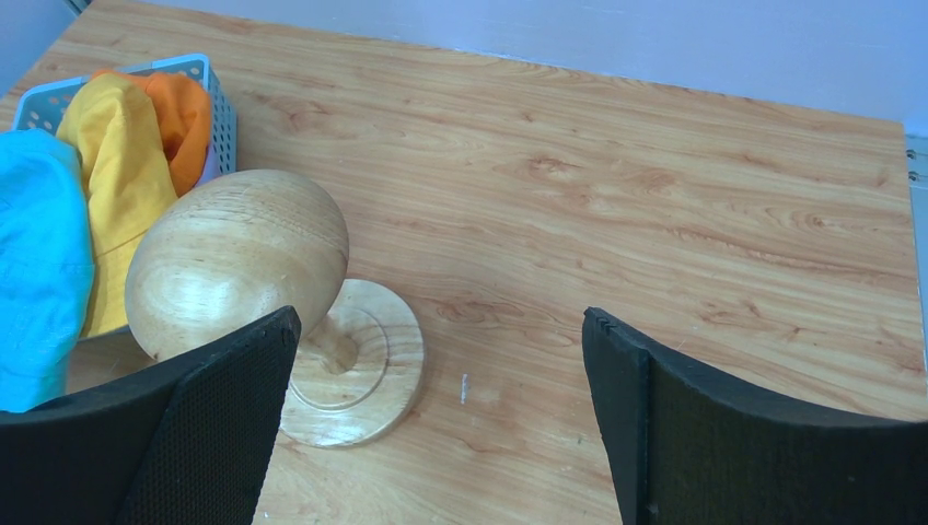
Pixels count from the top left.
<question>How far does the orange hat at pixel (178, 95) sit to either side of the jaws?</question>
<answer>10.0 inches left</answer>
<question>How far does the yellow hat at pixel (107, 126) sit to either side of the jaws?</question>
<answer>10.3 inches left</answer>
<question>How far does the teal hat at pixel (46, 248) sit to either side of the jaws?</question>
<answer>11.1 inches left</answer>
